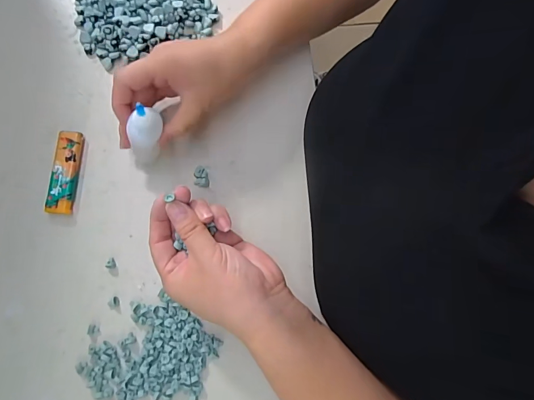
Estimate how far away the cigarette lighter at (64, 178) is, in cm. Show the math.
Endpoints: (73, 131), (58, 214)
Physical span ≈ 8.1 cm
Span in pixels = √((73 − 58)² + (214 − 131)²) = 84 px
Focal length ≈ 360 px
Depth = focal length × physical span / span in pixels = 360 × 8.1 / 84 = 34.7 cm
